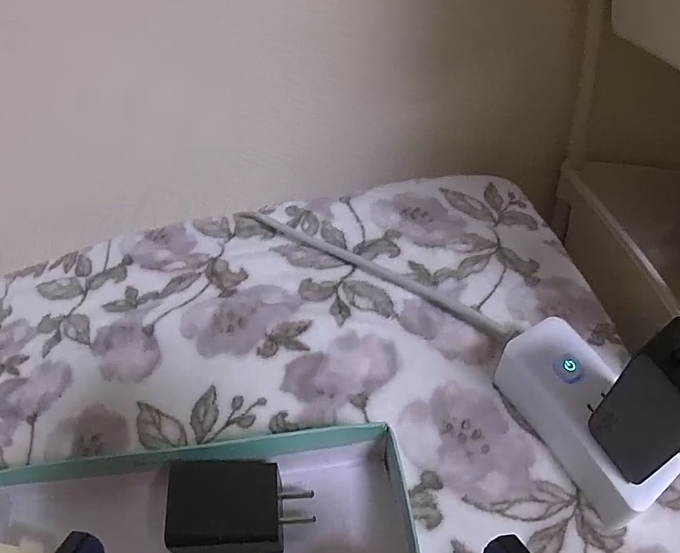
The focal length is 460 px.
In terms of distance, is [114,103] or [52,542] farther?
[114,103]

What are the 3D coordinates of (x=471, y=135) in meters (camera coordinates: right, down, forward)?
(0.125, -0.140, 0.419)

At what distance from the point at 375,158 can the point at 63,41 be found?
11.32 inches

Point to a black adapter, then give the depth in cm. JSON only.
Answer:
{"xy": [651, 413], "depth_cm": 15.2}

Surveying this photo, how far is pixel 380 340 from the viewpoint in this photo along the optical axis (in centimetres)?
27.7

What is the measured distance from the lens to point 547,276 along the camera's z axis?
1.050 ft

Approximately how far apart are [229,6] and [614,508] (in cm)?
41.1

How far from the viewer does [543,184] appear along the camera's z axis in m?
0.461

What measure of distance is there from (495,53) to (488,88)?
1.41 inches

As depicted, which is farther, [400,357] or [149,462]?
[400,357]

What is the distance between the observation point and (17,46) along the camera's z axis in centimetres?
28.1

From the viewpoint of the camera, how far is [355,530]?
19.2cm

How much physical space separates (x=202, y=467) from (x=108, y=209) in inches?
11.26

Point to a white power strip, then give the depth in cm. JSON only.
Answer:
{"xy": [568, 413], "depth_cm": 20.6}

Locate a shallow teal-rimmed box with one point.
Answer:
[191, 447]

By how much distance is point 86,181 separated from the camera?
0.366 metres

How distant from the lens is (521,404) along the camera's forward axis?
23.4cm

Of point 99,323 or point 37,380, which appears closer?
point 37,380

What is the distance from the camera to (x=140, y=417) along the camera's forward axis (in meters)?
0.246

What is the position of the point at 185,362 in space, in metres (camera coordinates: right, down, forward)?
(-0.096, 0.052, 0.275)

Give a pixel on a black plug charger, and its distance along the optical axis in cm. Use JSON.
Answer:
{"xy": [221, 511], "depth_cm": 17.5}
